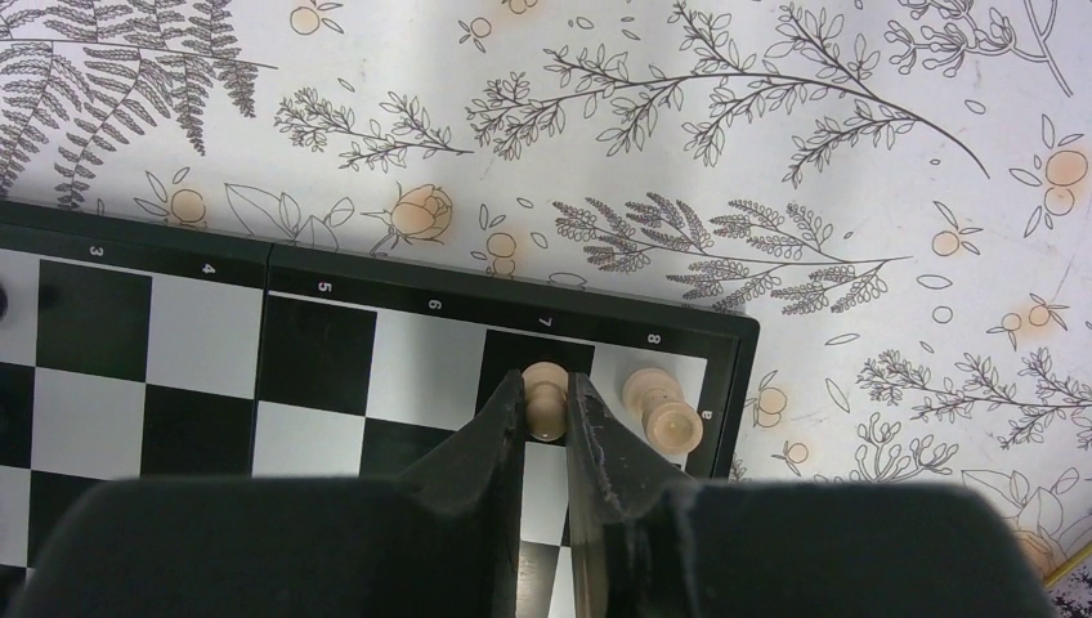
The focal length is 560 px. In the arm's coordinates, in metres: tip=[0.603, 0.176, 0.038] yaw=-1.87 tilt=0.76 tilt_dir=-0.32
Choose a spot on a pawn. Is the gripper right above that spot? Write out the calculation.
Pawn: at (653, 402)
Going straight down, the gripper lands at: (548, 383)
Gap right in the image ≈ 0.026 m
Gap up in the image ≈ -0.002 m
Image right, in the arm's axes = (cos(yaw), sin(yaw)) = (cos(-1.87), sin(-1.87)) = (-0.295, -0.956)
Image up, in the arm's axes = (-sin(yaw), cos(yaw)) = (0.956, -0.295)
Move = gap right × image right + gap up × image up = 0.026 × (-0.295, -0.956) + (-0.002) × (0.956, -0.295) = (-0.010, -0.024) m
Target = tip + move = (0.603, 0.176) + (-0.010, -0.024) = (0.593, 0.152) m
Distance to move = √((-0.010)² + (-0.024)²) = 0.026 m
Lined up (within 0.02 m)? 0.026 ≥ 0.02, so no
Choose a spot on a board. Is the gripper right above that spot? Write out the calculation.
Board: at (214, 354)
Going straight down, the gripper lands at: (548, 383)
Gap right in the image ≈ -0.097 m
Gap up in the image ≈ 0.007 m
Image right, in the arm's axes = (cos(yaw), sin(yaw)) = (cos(-1.87), sin(-1.87)) = (-0.295, -0.956)
Image up, in the arm's axes = (-sin(yaw), cos(yaw)) = (0.956, -0.295)
Move = gap right × image right + gap up × image up = -0.097 × (-0.295, -0.956) + 0.007 × (0.956, -0.295) = (0.035, 0.091) m
Target = tip + move = (0.603, 0.176) + (0.035, 0.091) = (0.638, 0.267) m
Distance to move = √(0.035² + 0.091²) = 0.097 m
Lined up (within 0.02 m)? 0.097 ≥ 0.02, so no
